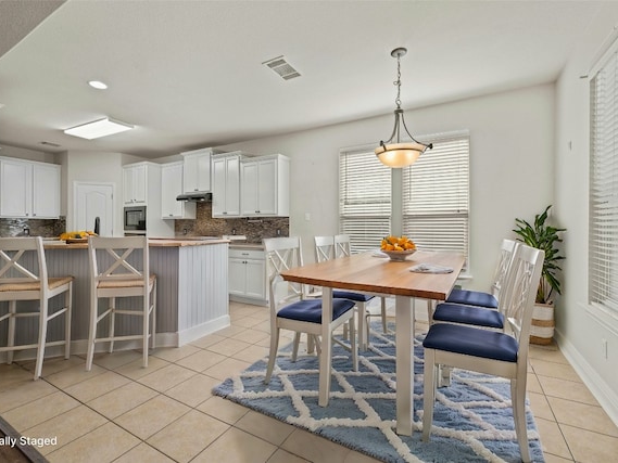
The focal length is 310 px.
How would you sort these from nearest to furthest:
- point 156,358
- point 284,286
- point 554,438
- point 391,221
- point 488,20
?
point 554,438 < point 488,20 < point 156,358 < point 391,221 < point 284,286

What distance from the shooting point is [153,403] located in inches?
78.4

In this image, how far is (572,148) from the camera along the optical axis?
108 inches

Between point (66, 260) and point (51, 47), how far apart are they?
1.79 metres

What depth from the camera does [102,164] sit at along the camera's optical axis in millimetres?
6079

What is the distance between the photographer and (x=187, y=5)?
2.07 meters

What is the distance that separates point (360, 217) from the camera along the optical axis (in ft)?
14.4

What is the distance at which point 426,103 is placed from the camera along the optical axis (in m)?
3.78

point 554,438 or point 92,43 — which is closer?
point 554,438

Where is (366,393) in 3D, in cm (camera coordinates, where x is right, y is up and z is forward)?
(38, -108, 209)

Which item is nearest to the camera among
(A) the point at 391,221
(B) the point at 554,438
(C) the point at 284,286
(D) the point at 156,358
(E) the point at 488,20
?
(B) the point at 554,438

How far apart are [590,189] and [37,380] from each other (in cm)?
433

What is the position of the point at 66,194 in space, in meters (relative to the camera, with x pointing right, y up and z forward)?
(-4.57, 0.70, 5.83)

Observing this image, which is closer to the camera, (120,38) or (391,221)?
(120,38)

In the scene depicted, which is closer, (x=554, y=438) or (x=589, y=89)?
(x=554, y=438)

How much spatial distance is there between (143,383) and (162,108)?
3.18 meters

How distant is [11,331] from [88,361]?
0.71 meters

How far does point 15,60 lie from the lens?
2.71m

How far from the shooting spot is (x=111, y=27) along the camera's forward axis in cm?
228

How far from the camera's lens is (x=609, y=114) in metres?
2.13

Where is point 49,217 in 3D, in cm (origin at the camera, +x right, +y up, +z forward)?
(-486, 26, 578)

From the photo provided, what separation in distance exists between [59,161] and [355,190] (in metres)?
5.83

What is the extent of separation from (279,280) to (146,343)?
120cm
